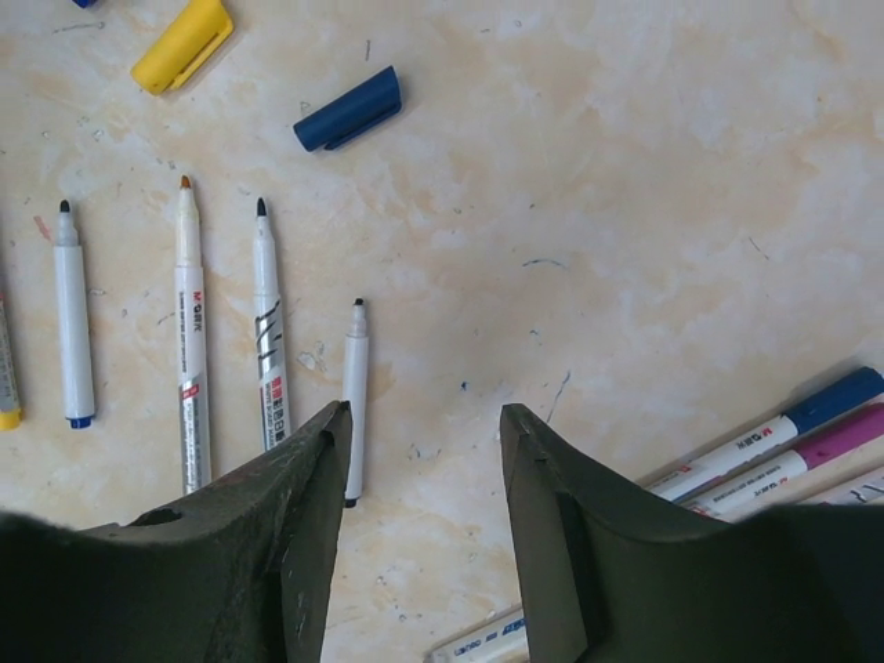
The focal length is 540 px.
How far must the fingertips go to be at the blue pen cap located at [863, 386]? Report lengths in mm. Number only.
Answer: 188
